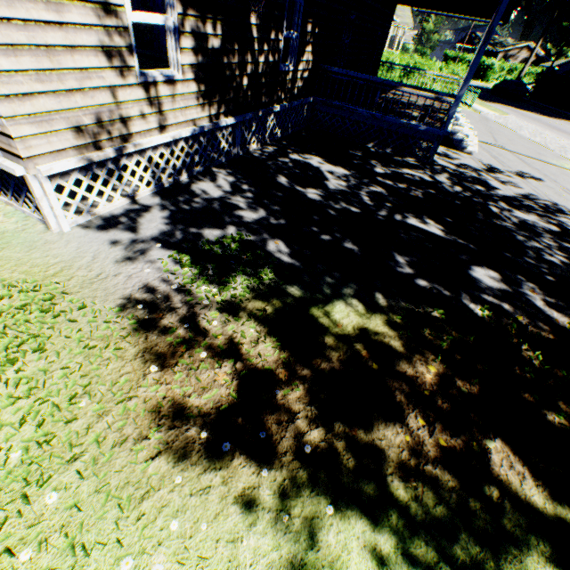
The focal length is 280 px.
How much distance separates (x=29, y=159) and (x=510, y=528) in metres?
6.92

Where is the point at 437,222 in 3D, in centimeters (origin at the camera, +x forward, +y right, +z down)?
(698, 374, -154)

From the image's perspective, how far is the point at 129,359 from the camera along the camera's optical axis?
327 centimetres

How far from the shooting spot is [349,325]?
412 cm

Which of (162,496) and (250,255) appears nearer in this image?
(162,496)

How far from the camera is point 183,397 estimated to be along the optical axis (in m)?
3.04

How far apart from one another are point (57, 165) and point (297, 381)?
4.54 metres

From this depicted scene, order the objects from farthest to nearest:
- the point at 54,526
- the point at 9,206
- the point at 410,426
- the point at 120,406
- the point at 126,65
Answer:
the point at 9,206 > the point at 126,65 > the point at 410,426 > the point at 120,406 > the point at 54,526

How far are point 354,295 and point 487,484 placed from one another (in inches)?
106

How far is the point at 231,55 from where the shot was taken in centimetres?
637

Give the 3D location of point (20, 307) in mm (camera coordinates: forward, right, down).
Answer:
(3486, -3241, 278)

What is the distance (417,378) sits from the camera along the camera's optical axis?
3.62 m

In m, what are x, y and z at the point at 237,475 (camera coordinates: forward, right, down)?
(2.60, -0.43, 1.73)

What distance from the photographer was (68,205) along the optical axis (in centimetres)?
530

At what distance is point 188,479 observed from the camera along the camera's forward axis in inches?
99.4

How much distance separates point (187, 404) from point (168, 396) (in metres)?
0.22

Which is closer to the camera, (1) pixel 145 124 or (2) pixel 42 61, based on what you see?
(2) pixel 42 61

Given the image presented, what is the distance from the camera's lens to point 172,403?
9.78 feet

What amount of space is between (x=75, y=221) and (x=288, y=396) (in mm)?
4607

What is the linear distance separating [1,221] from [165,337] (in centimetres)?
380

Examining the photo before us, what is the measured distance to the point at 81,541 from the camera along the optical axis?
2.15m

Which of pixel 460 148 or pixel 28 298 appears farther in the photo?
pixel 460 148

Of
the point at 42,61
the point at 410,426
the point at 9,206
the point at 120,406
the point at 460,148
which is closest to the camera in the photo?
the point at 120,406
